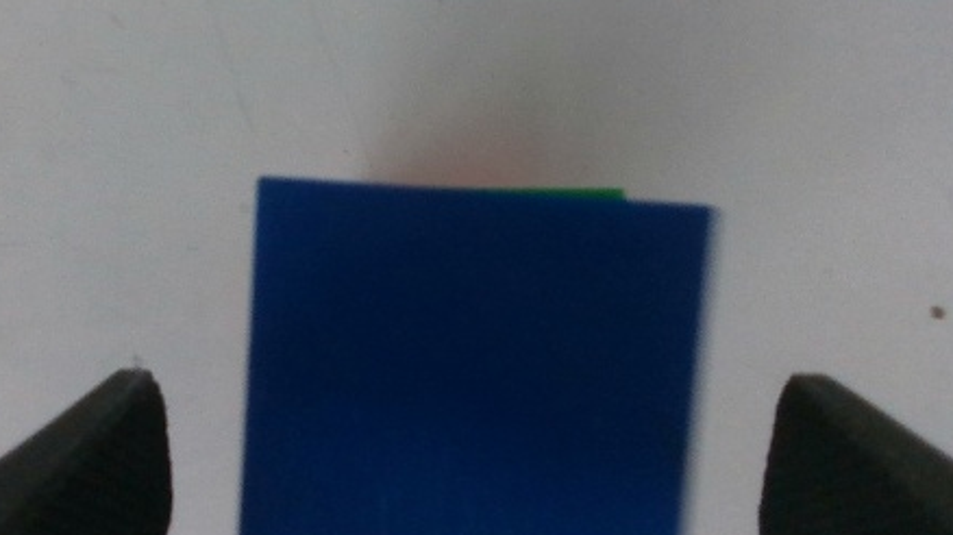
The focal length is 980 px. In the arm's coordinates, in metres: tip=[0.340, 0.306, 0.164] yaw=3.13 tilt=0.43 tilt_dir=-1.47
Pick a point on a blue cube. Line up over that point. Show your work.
Blue cube: pixel (471, 379)
Spot straight below the gripper: (461, 407)
Error right in the image ~ 0.002 m
Error up in the image ~ 0.005 m
Image right, in the arm's axes = (cos(yaw), sin(yaw)) = (cos(3.13), sin(3.13)) = (-1.000, 0.012)
Image up, in the arm's axes = (-sin(yaw), cos(yaw)) = (-0.012, -1.000)
Move = error right * image right + error up * image up = 0.002 * (-1.000, 0.012) + 0.005 * (-0.012, -1.000) = (-0.002, -0.005) m
Target = tip + move = (0.340, 0.306) + (-0.002, -0.005) = (0.338, 0.301) m
Distance to move = sqrt((-0.002)**2 + (-0.005)**2) = 0.005 m
Lined up to begin with (within 0.02 m)? 0.005 < 0.02, so yes
